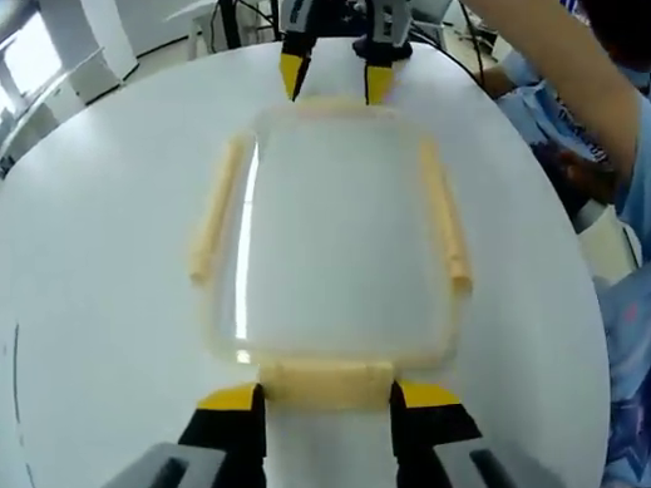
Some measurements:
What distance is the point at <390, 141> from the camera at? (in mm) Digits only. 202
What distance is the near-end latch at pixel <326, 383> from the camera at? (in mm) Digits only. 112
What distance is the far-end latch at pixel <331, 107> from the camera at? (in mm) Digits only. 228
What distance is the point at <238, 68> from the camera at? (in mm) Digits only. 294
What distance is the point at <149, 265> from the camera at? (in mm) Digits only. 156
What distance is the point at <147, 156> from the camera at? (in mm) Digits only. 214
